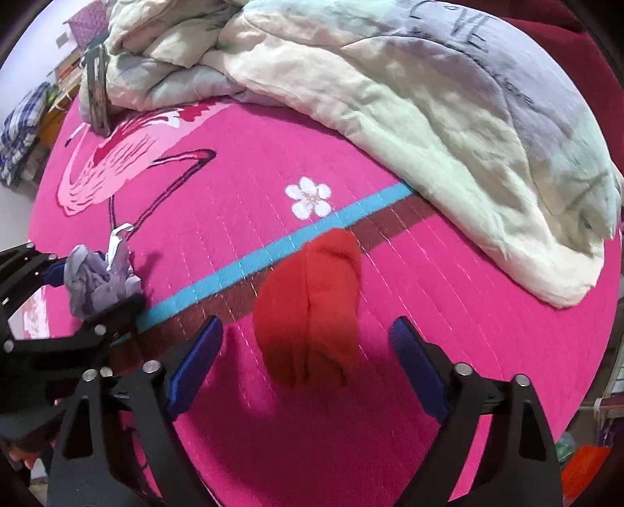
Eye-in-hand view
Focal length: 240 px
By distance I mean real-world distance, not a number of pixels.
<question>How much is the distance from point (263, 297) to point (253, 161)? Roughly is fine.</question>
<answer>about 12 cm</answer>
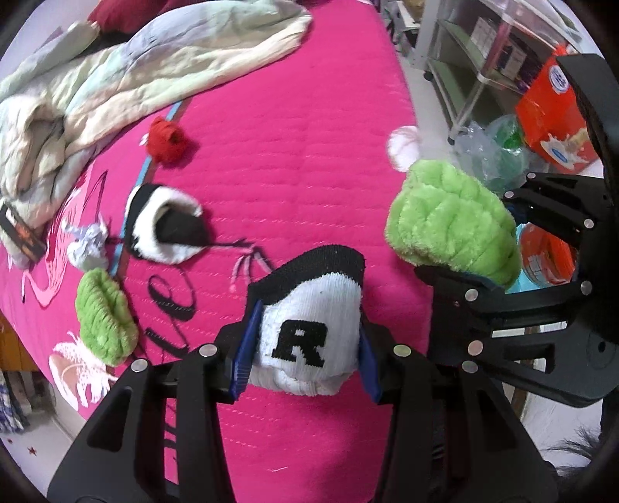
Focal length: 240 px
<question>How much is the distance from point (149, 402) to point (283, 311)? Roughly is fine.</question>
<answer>about 6 cm</answer>
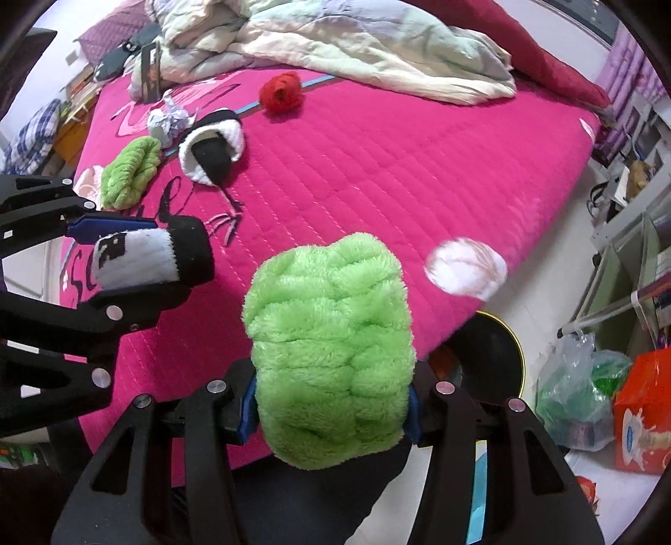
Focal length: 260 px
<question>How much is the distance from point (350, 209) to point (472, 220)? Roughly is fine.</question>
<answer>about 11 cm</answer>
